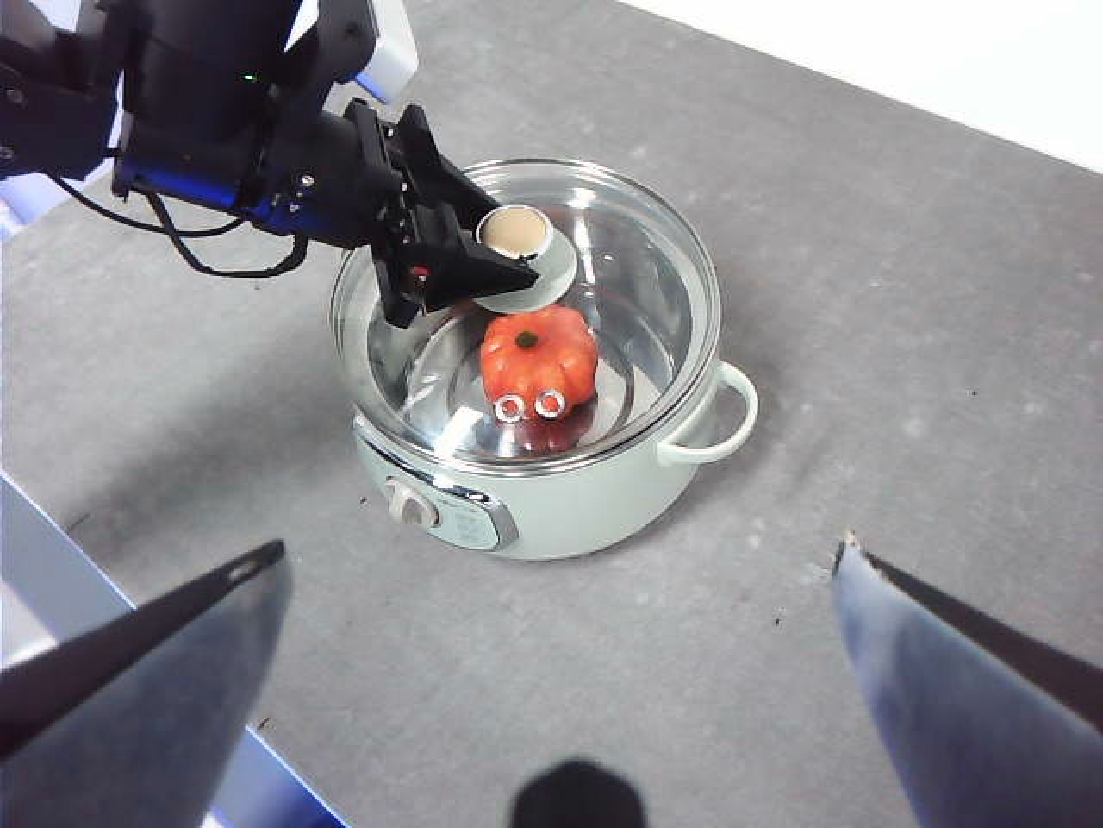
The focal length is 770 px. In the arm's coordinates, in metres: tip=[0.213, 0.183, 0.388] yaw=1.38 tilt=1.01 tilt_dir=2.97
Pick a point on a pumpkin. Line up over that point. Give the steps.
Pumpkin: at (536, 356)
Going straight down, the gripper lands: below the picture
Gap right in the picture ≈ -0.024 m
Gap up in the picture ≈ 0.263 m
Picture right, in the arm's axes = (cos(yaw), sin(yaw)) = (cos(1.38), sin(1.38)) = (0.190, 0.982)
Picture up, in the arm's axes = (-sin(yaw), cos(yaw)) = (-0.982, 0.190)
Move = gap right × picture right + gap up × picture up = -0.024 × (0.190, 0.982) + 0.263 × (-0.982, 0.190) = (-0.263, 0.026) m
Target = tip + move = (0.213, 0.183) + (-0.263, 0.026) = (-0.050, 0.209) m
Length of the move = √((-0.263)² + 0.026²) = 0.264 m
Lined up already (within 0.02 m)? 0.264 ≥ 0.02, so no
